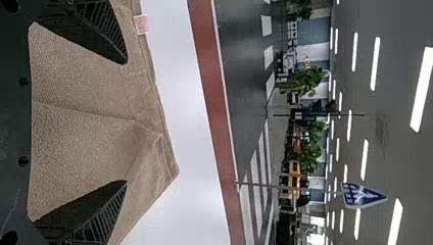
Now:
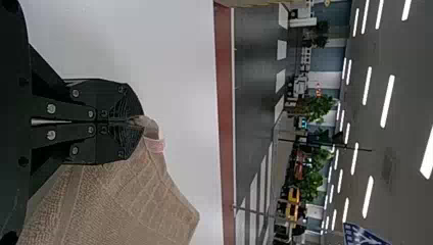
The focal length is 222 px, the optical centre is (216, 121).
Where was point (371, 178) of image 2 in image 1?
[366, 141]
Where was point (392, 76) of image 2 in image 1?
[378, 38]
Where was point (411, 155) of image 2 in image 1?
[400, 112]
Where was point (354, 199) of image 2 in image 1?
[352, 164]
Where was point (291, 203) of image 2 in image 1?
[292, 176]
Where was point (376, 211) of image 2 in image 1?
[374, 172]
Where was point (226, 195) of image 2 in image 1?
[227, 172]
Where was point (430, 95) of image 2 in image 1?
[414, 51]
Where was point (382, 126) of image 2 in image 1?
[372, 89]
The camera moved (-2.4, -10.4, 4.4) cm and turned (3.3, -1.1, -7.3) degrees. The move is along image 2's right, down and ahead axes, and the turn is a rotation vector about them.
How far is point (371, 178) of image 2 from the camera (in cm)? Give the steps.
In image 1: (366, 141)
Lens distortion: small
Corrected for the turn = (366, 141) rotated by (-3.3, 1.1, 7.3) degrees = (369, 174)
Shift in y = 174 − 178 = -4 px, too small to triangulate
Depth by eye ≈ 589.2 cm
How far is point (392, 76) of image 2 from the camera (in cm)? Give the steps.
In image 1: (378, 38)
Lens distortion: small
Corrected for the turn = (378, 38) rotated by (-3.3, 1.1, 7.3) degrees = (390, 72)
Shift in y = 72 − 76 = -4 px, too small to triangulate
Depth by eye ≈ 502.6 cm
